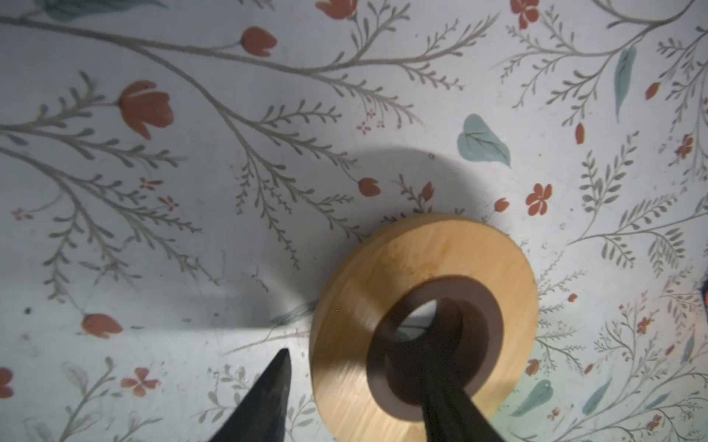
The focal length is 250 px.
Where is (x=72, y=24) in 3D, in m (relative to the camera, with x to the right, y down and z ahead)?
(-0.082, -0.054, 0.073)

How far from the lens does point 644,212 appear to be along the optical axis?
15.1 centimetres

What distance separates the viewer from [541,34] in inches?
4.33

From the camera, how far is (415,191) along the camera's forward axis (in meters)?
0.111

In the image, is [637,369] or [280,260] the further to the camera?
[637,369]

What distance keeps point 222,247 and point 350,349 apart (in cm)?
6.0

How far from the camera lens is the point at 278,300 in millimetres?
106

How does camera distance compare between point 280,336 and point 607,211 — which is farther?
point 607,211

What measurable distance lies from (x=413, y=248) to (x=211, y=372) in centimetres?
9.8

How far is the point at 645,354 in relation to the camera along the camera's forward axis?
18.4 cm

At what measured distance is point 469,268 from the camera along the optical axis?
0.313 ft

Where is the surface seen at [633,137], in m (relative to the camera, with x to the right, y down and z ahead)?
(0.154, -0.043, 0.136)

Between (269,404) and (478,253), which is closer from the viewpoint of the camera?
(269,404)

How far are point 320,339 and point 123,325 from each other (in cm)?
7.5

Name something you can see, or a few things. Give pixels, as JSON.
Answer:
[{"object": "ring", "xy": [422, 252]}]

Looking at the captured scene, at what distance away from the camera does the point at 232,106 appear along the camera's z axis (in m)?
0.087

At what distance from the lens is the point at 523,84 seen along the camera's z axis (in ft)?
0.371

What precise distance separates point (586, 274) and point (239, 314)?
0.635 feet
